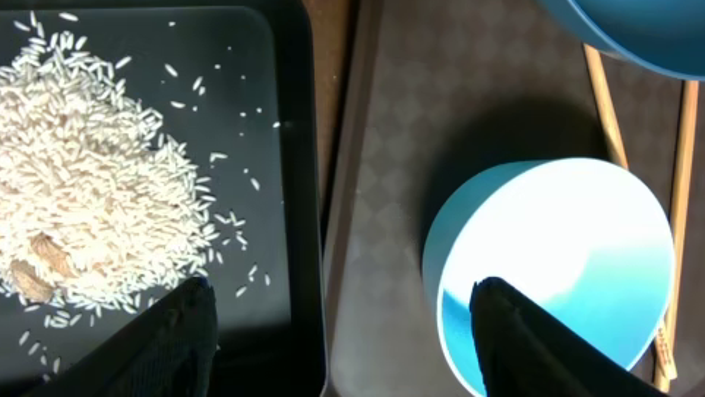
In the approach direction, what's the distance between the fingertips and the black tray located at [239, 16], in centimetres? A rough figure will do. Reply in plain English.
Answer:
The approach depth from the fingertips to the black tray located at [239, 16] is about 13 centimetres.
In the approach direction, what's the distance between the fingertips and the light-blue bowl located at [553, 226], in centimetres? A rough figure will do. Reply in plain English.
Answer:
The approach depth from the fingertips to the light-blue bowl located at [553, 226] is about 13 centimetres.
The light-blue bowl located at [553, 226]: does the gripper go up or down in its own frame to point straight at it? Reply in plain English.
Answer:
In gripper coordinates, pointing straight at the light-blue bowl located at [553, 226] requires the gripper to move down.
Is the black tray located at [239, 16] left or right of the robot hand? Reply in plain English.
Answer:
To bring the tool in line with the black tray located at [239, 16], nudge it left.
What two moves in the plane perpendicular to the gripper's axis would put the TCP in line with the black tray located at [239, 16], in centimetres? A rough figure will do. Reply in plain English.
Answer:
In the end effector's frame, pointing the fingers straight at the black tray located at [239, 16] calls for a shift of 4 centimetres to the left and 3 centimetres up.
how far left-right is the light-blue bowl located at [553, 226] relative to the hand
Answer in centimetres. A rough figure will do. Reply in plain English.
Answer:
With respect to the gripper tips, the lateral displacement of the light-blue bowl located at [553, 226] is 11 centimetres to the right.
